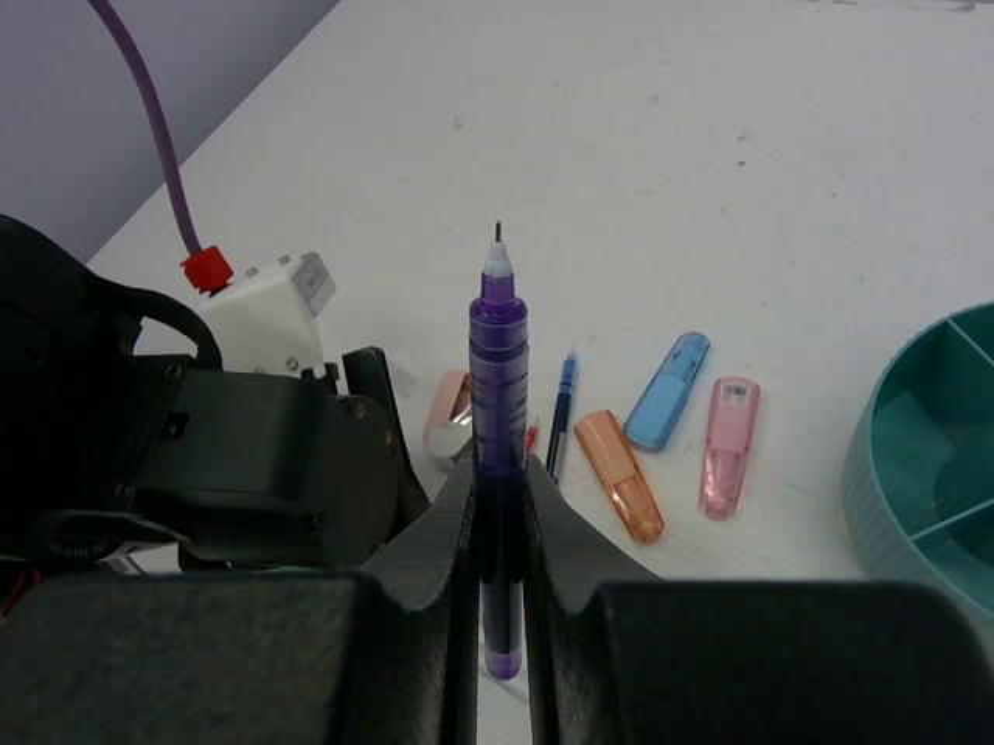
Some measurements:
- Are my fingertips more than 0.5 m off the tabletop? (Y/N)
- N
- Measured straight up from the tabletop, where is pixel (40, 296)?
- 0.262 m
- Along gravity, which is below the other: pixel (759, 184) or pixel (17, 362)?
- Pixel (759, 184)
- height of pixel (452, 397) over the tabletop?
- 0.022 m
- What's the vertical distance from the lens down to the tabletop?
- 0.360 m
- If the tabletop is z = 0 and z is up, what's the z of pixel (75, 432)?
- 0.236 m
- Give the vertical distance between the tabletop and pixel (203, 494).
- 0.225 m
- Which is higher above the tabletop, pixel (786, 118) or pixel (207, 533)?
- Pixel (207, 533)
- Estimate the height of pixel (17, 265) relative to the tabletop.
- 0.270 m
